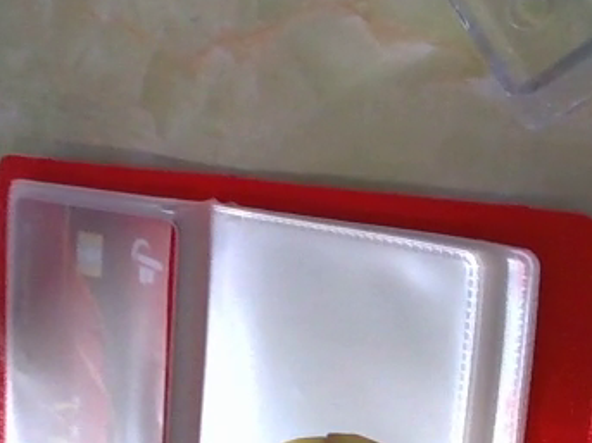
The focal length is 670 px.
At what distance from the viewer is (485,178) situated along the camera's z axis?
126 mm

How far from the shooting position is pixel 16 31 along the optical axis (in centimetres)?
19.3

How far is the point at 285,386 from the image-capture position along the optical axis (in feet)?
0.48

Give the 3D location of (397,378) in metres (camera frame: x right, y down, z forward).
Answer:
(0.020, 0.031, 0.131)

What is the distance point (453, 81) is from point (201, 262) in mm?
68

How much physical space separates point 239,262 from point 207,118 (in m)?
0.04

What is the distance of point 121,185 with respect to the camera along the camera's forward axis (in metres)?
0.17

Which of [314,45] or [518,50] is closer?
[518,50]

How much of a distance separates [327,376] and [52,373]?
0.08 metres

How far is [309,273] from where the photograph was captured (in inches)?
5.47

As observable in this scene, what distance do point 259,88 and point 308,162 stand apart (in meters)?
0.02

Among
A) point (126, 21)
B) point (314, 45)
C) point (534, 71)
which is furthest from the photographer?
point (126, 21)

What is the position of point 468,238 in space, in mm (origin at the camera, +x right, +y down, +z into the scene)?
(33, 3, 126)

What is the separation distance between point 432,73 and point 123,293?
0.09 metres

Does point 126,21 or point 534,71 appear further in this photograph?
point 126,21

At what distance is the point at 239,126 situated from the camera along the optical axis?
6.09 inches

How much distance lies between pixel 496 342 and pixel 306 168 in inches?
2.11

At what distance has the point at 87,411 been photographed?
0.17 meters

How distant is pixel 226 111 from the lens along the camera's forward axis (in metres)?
0.16

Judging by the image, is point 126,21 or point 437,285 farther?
point 126,21

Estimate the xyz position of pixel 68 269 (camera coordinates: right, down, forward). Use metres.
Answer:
(-0.058, 0.012, 0.172)

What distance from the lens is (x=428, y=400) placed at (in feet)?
0.42

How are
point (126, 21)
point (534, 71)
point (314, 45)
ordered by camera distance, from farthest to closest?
point (126, 21) > point (314, 45) > point (534, 71)
